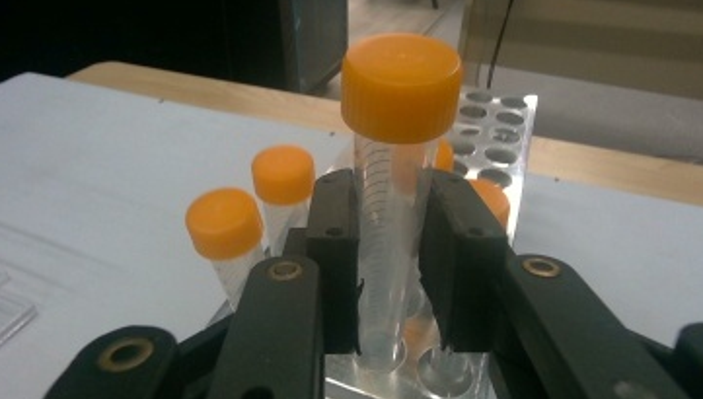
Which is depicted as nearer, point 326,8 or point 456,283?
point 456,283

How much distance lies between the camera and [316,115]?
468 millimetres

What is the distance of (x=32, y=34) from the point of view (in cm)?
88.3

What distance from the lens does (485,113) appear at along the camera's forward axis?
0.28 metres

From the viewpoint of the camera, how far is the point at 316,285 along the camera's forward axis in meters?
0.07

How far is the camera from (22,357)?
226 mm

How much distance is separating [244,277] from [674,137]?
6.878 feet

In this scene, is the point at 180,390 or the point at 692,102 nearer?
the point at 180,390

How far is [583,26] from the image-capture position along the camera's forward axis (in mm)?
1254

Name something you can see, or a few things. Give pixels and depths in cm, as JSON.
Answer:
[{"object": "held tube", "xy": [388, 230], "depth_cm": 8.6}, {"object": "orange screw cap", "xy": [402, 92], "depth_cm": 6.1}]

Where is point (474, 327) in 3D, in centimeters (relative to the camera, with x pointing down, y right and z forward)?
(2.5, 2.4, 8.0)

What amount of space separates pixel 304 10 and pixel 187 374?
1707mm

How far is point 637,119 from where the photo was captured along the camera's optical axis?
1.82 metres

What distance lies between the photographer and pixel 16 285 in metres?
0.26

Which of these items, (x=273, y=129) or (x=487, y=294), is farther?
(x=273, y=129)

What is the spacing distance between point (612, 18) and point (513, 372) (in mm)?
1456

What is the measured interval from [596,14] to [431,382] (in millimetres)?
1416

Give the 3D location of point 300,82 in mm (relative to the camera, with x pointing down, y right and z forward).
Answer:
(-467, -202, 1711)
